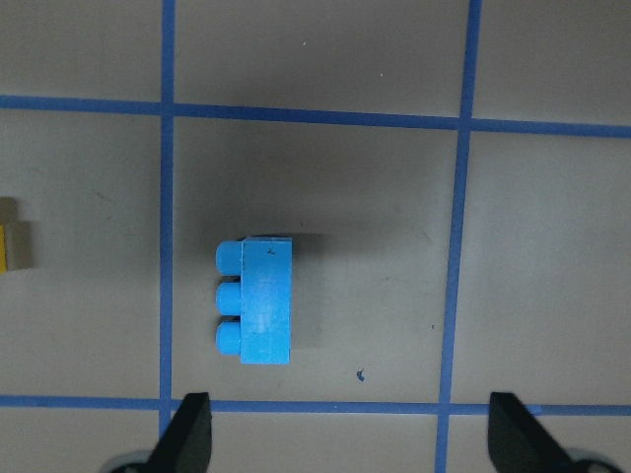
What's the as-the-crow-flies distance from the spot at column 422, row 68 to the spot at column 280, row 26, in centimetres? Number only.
11.2
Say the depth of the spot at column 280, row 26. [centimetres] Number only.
34.5
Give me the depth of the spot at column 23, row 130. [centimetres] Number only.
35.0
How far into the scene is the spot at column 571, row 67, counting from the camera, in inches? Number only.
14.0
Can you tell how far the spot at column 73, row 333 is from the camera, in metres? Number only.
0.378
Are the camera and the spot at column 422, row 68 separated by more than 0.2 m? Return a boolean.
true
